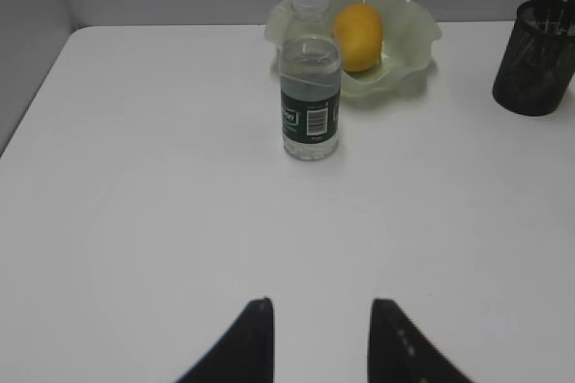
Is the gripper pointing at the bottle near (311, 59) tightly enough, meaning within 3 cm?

No

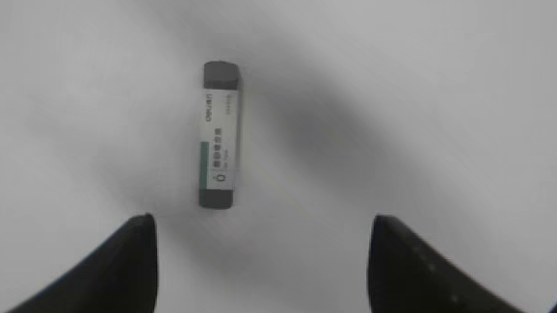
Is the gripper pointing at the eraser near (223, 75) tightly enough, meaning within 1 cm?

No

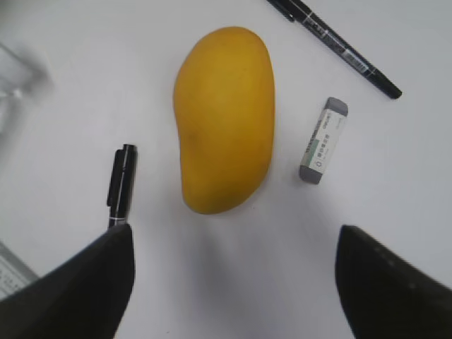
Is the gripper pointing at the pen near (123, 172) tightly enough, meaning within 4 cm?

No

